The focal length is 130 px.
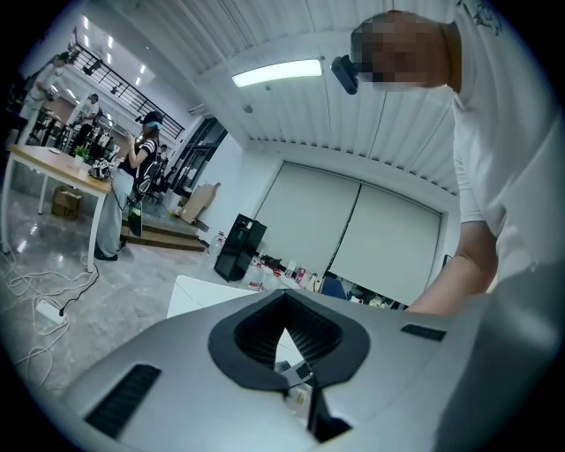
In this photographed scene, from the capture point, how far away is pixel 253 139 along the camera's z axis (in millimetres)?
3220

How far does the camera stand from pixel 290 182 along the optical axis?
9.742 ft

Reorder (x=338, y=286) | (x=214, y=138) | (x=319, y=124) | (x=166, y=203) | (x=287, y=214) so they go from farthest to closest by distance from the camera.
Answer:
(x=214, y=138), (x=166, y=203), (x=287, y=214), (x=319, y=124), (x=338, y=286)

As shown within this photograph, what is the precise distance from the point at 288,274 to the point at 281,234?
32.85 inches

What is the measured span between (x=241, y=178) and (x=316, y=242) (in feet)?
7.78

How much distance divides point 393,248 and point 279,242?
2227 mm

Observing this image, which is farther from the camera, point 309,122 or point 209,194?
point 209,194

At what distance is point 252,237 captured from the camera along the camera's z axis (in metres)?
2.19

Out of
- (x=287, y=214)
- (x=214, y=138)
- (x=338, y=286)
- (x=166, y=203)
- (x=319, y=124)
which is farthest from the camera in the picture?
(x=214, y=138)

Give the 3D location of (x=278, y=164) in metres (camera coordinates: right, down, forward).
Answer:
(-0.116, -1.451, 3.017)

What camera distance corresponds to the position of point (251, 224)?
6.955ft

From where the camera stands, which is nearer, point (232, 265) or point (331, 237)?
point (232, 265)

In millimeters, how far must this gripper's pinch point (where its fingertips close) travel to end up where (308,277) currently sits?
2466

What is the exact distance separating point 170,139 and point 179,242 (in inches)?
299.20

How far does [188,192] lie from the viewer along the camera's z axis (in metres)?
3.89

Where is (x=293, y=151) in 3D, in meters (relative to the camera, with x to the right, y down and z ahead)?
(0.228, -1.669, 2.776)

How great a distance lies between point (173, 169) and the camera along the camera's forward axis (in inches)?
128.02

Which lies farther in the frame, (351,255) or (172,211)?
(172,211)

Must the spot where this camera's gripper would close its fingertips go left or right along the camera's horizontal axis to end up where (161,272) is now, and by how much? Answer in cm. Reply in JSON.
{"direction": "left", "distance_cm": 158.1}

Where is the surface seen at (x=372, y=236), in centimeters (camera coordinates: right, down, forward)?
(165.2, 20.2, 221.8)

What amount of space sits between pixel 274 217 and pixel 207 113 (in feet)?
24.68

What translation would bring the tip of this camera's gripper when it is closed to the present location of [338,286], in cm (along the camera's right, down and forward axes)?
(67.1, 70.2, 138.3)

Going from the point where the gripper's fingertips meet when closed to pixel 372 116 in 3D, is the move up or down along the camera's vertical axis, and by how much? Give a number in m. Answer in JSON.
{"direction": "up", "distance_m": 1.583}

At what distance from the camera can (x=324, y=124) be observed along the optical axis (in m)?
1.92

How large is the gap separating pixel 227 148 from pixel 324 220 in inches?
144.50

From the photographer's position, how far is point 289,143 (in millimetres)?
2844

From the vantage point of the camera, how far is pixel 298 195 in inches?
111.35
